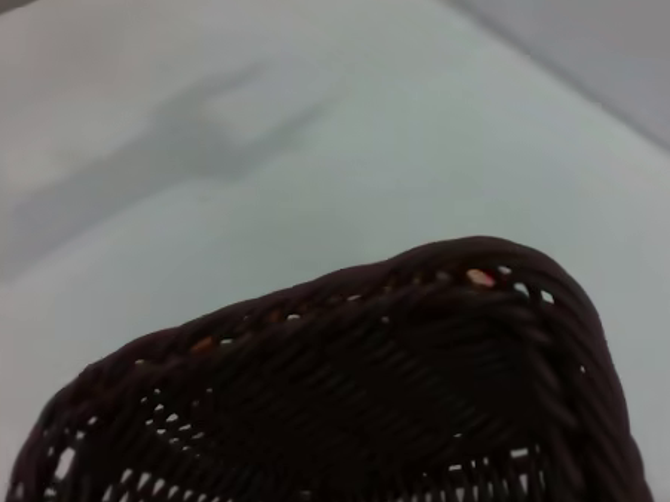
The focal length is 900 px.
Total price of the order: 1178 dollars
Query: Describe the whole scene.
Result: A dark brown woven basket fills the lower part of the view, with light showing through gaps in its weave. Behind it is a pale, plain surface with a soft grey shadow that has two prongs at the upper left. The image is somewhat blurry.
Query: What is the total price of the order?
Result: The total price of the order is 1178 dollars.
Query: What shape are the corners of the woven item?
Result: Its corners are rounded.
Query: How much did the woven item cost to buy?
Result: I can't tell what it cost from the photo.
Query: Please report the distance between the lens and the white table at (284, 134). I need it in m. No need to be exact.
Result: 0.54 m
